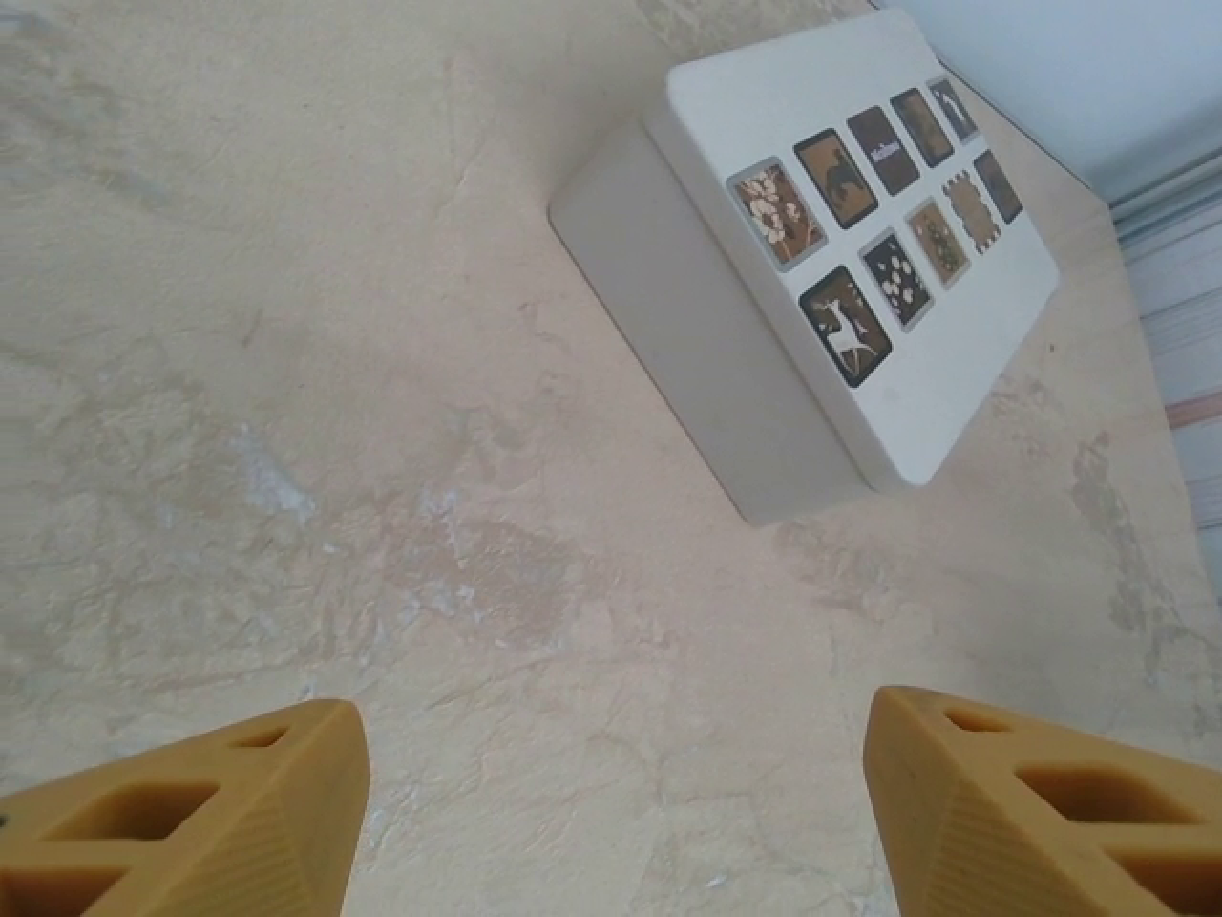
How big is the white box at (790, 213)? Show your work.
Actual span ≈ 17.7 cm
Edge pixels: (693, 63), (946, 454)
Span in pixels = √((946 - 693)² + (454 - 63)²) = 466 px
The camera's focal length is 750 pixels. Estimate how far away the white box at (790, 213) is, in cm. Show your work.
Distance = focal length × actual span / span in pixels = 750 × 17.7 / 466 = 28.5 cm
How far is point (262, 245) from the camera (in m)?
0.245
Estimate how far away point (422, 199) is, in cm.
28.7
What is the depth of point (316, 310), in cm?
24.9
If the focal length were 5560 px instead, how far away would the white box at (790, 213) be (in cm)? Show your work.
Distance = focal length × actual span / span in pixels = 5560 × 17.7 / 466 = 211.2 cm
